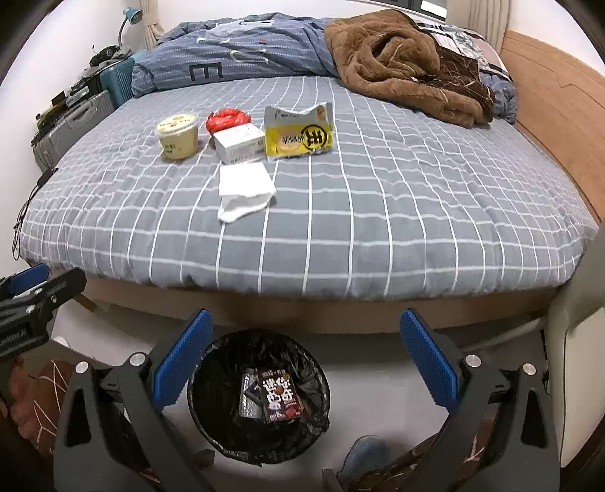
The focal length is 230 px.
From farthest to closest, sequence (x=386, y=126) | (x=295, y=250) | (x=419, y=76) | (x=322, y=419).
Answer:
(x=419, y=76) → (x=386, y=126) → (x=322, y=419) → (x=295, y=250)

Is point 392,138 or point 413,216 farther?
point 392,138

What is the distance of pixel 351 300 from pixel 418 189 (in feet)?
0.62

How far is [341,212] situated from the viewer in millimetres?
271

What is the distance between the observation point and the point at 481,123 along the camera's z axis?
614 millimetres

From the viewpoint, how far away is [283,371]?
0.56 m

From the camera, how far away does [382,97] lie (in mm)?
600

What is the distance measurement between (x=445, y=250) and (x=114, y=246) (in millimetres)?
454

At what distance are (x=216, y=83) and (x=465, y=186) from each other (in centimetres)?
97.0

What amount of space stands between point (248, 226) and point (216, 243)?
41mm

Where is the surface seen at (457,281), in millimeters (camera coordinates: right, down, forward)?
(191, 44, 252)

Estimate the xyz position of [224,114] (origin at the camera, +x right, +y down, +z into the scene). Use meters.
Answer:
(-0.153, -0.241, 0.357)

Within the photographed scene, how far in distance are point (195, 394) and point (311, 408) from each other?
24.2cm

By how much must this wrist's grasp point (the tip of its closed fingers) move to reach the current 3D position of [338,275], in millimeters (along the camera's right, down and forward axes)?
(32, -4, 126)

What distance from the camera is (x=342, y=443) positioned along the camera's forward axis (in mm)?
482

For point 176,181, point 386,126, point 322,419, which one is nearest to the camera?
point 176,181

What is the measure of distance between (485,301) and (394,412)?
44.5cm

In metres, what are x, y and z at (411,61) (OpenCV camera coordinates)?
(0.363, -0.652, 0.565)

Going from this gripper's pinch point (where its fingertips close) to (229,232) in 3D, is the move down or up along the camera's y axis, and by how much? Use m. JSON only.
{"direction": "up", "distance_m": 0.053}

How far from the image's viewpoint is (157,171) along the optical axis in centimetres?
32.5

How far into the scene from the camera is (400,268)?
0.25 meters

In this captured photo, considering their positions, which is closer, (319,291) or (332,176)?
(319,291)

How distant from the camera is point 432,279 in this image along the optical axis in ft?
0.84

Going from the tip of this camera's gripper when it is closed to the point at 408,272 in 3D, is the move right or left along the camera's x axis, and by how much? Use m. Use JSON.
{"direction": "right", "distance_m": 0.117}

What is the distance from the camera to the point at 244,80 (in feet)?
2.46

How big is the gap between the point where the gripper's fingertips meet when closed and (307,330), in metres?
0.33
